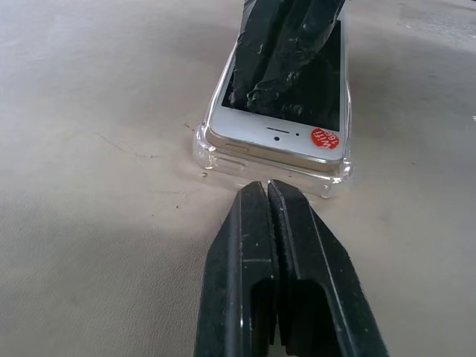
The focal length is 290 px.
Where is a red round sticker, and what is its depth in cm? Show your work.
Pixel: (323, 137)
Edges: (311, 134), (338, 143)
Apparent size = sqrt((338 - 311)^2 + (143 - 134)^2) = 28 px
Actual size: about 1.0 cm
Distance from the camera = focal length * actual size / apparent size = 290 * 1.0 / 28 = 10.4 cm
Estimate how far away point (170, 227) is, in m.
0.095
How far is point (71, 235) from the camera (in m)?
0.090
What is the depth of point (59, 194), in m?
0.098
